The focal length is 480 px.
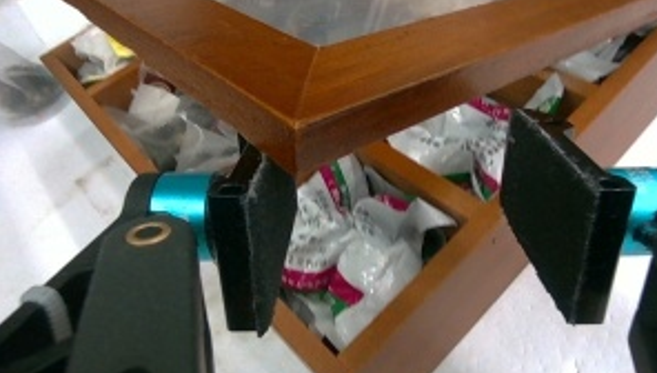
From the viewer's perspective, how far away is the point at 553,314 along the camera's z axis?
0.166 m

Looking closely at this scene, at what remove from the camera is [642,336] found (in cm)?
7.6

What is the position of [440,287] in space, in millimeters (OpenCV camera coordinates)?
(30, 27, 129)

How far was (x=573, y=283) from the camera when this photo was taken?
8.2cm

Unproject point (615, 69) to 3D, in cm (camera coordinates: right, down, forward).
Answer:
(9.8, -4.0, 15.7)

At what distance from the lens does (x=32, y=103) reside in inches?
12.63

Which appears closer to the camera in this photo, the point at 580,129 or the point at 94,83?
the point at 580,129

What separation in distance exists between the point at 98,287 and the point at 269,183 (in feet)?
0.108

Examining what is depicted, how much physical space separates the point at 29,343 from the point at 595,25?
0.139 meters

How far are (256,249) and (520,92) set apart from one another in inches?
5.23

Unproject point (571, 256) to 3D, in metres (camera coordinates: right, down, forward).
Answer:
(0.043, 0.012, 0.082)

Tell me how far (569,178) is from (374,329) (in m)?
0.065

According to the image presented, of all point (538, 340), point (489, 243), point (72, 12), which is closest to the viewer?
point (489, 243)

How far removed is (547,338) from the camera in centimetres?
16.1

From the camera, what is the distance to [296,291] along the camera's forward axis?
14.9cm

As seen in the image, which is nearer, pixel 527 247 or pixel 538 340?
pixel 527 247

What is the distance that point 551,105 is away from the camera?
0.157 meters

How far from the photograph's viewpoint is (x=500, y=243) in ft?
0.472

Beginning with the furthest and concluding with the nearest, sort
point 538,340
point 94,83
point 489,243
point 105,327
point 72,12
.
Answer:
point 72,12, point 94,83, point 538,340, point 489,243, point 105,327

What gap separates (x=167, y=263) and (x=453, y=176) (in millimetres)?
111

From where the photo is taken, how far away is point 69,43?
27.7cm

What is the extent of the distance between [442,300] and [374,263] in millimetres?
22

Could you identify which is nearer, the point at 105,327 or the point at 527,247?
the point at 105,327
